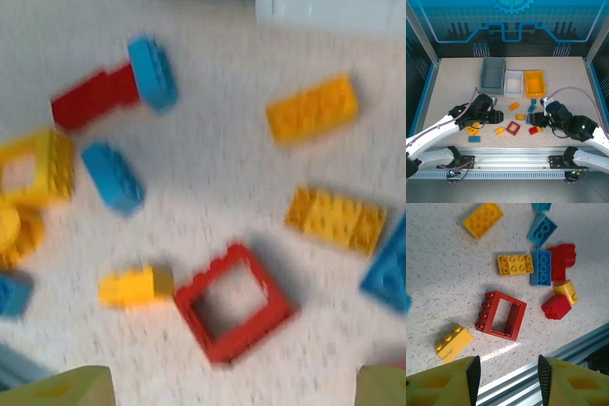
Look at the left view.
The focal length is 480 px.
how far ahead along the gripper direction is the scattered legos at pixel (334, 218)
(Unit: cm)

around 21.2 cm

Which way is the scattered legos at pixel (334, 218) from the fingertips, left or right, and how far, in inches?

2.7 in to the right

